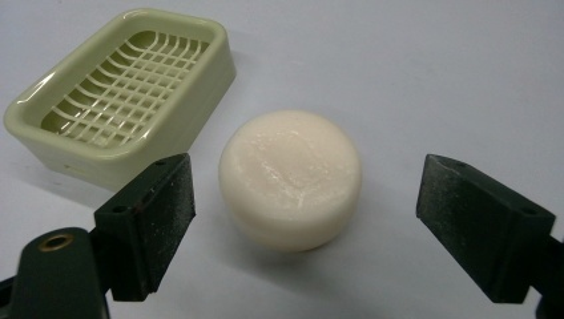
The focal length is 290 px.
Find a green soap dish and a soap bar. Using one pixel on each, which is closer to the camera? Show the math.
Green soap dish: at (123, 91), depth ≈ 17.9 cm
Soap bar: at (290, 180), depth ≈ 12.0 cm
Compare the depths: 12.0 < 17.9
Closer to the camera: soap bar
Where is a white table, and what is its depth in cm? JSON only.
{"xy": [431, 73], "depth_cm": 21.1}
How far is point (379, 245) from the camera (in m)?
0.14
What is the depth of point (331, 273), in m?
0.14
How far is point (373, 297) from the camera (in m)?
0.13
